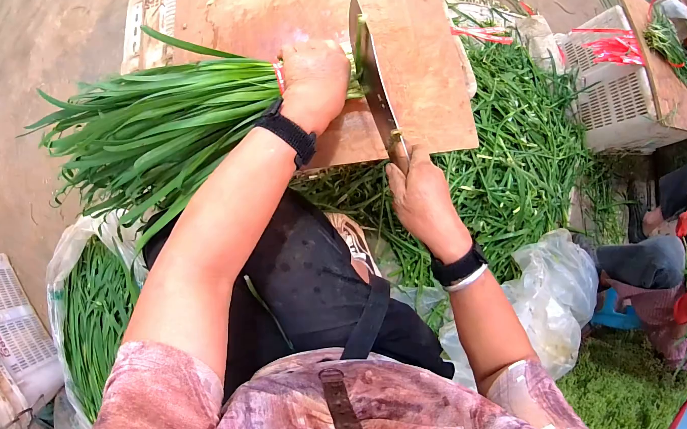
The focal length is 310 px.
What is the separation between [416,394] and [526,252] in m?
0.63

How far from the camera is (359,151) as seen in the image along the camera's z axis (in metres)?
0.41

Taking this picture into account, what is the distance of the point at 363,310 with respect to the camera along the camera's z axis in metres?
0.39

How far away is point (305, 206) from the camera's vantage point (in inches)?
17.25

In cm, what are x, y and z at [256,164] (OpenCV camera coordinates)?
(-7.2, -4.1, 24.9)

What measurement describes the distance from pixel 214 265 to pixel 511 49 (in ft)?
3.40

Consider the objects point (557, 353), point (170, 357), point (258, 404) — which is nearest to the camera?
point (170, 357)

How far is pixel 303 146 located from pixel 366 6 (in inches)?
11.70

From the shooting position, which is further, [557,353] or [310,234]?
[557,353]

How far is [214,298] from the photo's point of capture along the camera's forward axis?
220 millimetres

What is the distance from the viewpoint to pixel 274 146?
26.1cm

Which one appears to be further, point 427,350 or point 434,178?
point 427,350

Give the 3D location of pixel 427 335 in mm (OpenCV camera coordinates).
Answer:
(125, 183, 430)

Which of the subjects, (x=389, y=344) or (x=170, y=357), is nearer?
(x=170, y=357)

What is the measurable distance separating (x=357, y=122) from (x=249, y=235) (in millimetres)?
234

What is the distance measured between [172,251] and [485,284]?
0.975ft

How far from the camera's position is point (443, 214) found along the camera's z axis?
1.017ft

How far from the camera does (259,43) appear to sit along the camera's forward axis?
0.40 metres

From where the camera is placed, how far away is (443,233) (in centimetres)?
30.8

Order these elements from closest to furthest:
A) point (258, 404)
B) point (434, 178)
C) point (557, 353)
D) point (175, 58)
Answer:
point (258, 404) → point (434, 178) → point (175, 58) → point (557, 353)

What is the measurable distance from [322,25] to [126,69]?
0.34 metres

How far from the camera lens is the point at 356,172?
2.435ft

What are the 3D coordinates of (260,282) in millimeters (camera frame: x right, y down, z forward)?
(-107, 89, 388)
